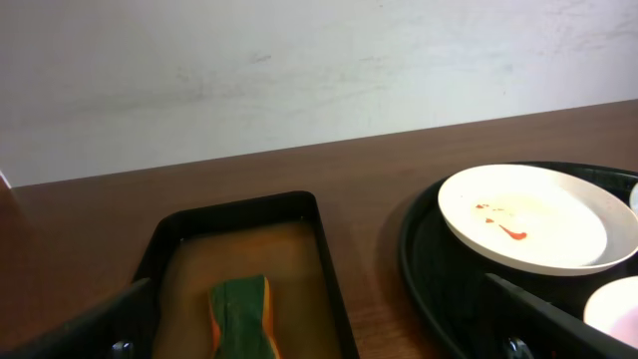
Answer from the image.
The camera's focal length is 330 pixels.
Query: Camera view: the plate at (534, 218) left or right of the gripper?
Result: It's right for the plate at (534, 218).
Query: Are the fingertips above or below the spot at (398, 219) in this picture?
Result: In the picture, the fingertips are below the spot at (398, 219).
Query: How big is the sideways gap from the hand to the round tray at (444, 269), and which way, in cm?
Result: 12.2 centimeters right.
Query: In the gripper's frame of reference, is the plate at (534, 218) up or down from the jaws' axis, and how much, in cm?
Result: Move 12.7 centimeters down.
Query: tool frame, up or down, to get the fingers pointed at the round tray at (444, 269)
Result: It's down in the gripper's frame.
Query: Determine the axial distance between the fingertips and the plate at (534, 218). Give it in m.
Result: 0.237 meters from the fingertips.
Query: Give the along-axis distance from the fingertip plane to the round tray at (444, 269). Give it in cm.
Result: Something like 17.6 centimeters.
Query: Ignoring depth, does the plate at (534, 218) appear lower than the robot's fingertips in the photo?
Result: No.
